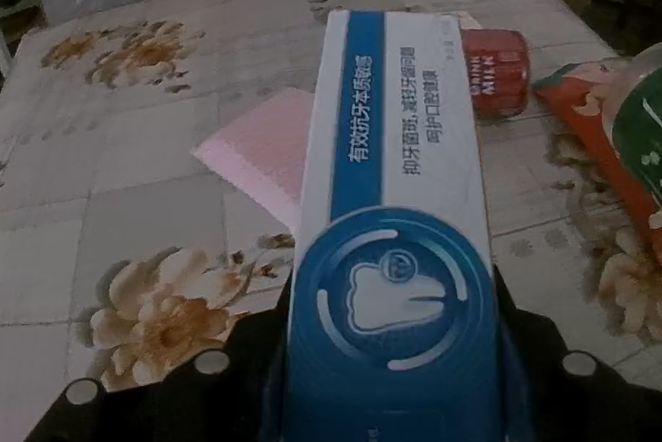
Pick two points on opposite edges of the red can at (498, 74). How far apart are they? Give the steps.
Real span: about 6.2 cm
Edges: (493, 30), (503, 117)
Span in pixels = sqrt((503 - 493)^2 + (117 - 30)^2) = 88 px
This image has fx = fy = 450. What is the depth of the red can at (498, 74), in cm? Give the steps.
Distance = focal length * real span / span in pixels = 450 * 6.2 / 88 = 31.7 cm
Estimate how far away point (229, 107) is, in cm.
33.7
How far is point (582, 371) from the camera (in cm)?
7.8
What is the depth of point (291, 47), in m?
0.404
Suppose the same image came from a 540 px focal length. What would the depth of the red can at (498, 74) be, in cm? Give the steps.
Distance = focal length * real span / span in pixels = 540 * 6.2 / 88 = 38.0 cm
